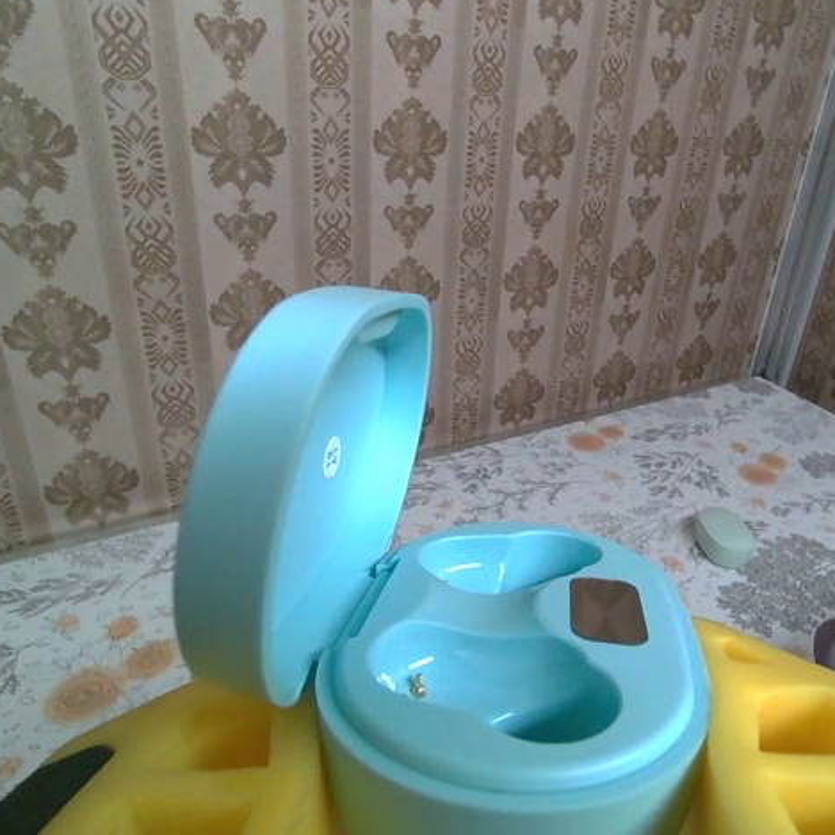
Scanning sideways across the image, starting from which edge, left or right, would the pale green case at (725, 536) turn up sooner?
right

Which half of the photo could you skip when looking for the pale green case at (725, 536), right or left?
left

